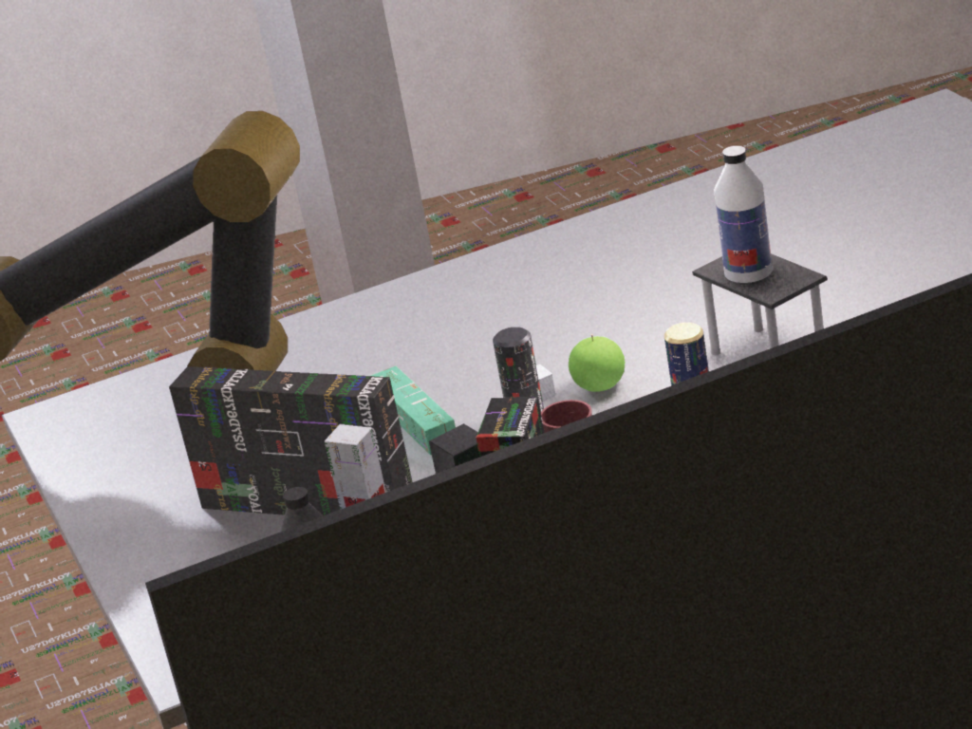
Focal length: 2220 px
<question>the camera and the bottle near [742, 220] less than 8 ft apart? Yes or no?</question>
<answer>No.</answer>
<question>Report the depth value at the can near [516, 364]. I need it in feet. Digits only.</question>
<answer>9.9</answer>
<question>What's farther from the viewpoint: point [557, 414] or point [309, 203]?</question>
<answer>point [309, 203]</answer>
